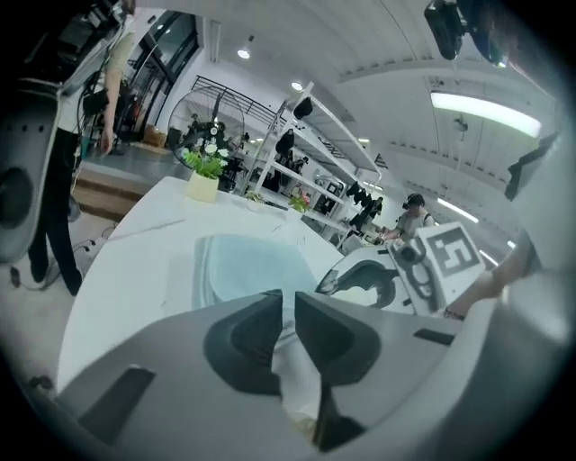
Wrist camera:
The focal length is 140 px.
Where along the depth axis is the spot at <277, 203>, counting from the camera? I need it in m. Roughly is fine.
1.59 m.
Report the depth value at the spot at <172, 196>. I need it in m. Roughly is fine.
Somewhere near 0.32 m.
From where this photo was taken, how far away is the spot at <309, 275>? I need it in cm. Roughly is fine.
Somewhere near 32 cm.
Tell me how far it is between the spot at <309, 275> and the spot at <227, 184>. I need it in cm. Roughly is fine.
Roughly 276 cm.
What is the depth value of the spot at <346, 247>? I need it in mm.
About 2009 mm from the camera.
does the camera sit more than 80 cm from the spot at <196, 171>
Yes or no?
No
